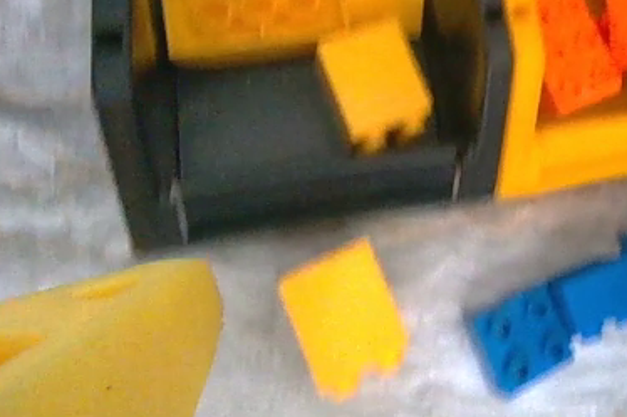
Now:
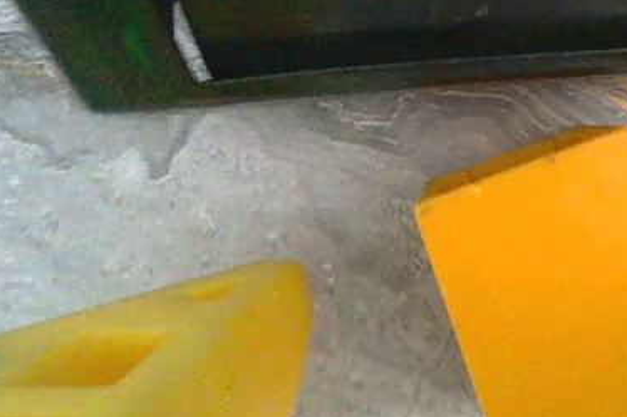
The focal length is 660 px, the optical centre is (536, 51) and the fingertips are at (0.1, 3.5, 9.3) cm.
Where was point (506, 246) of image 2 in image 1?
[315, 300]
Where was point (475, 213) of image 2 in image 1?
[301, 286]
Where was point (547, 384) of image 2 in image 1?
[336, 357]
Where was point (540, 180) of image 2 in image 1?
[329, 269]
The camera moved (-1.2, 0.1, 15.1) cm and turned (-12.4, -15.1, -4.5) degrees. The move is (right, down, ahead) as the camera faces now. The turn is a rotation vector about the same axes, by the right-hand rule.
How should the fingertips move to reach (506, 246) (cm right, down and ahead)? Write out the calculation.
In image 1: (315, 300)
Lens distortion: small
Corrected for the turn = (315, 300) rotated by (12.4, 15.1, 4.5) degrees = (492, 129)
Disparity in y = 129 - 246 = -117 px
Pixels from centre = 129 - 51 = 78 px
Depth = (focal length × move down - pixels from centre × move ahead) / disparity = (660 × 0.1 - 78 × 15.1) / (-117) = (66 - 1177.8) / (-117) = -1111.8 / (-117) = 9.5 cm
Right of the camera = (x - centre x) × depth / focal length = (506 - 536) × 9.5 / 660 = -0.4 cm
Down from the camera = (y - centre y) × depth / focal length = (246 - 51) × 9.5 / 660 = 2.8 cm
From the fingertips = (right, down, depth) - fingertips = (-0.4, 2.8, 9.5) - (0.1, 3.5, 9.3) = (-0.5, -0.7, 0.2) cm
Would closing now pinch that exact spot? yes
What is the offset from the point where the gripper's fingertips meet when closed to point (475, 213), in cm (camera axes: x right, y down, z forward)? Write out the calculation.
In image 1: (301, 286)
Lens distortion: small
Corrected for the turn = (301, 286) rotated by (12.4, 15.1, 4.5) degrees = (480, 115)
Disparity in y = 115 - 213 = -98 px
Pixels from centre = 115 - 51 = 64 px
Depth = (focal length × move down - pixels from centre × move ahead) / disparity = (660 × 0.1 - 64 × 15.1) / (-98) = (66 - 966.4) / (-98) = -900.4 / (-98) = 9.2 cm
Right of the camera = (x - centre x) × depth / focal length = (475 - 536) × 9.2 / 660 = -0.9 cm
Down from the camera = (y - centre y) × depth / focal length = (213 - 51) × 9.2 / 660 = 2.3 cm
From the fingertips = (right, down, depth) - fingertips = (-0.9, 2.3, 9.2) - (0.1, 3.5, 9.3) = (-1.0, -1.2, -0.1) cm
Would closing now pinch that exact spot? maybe
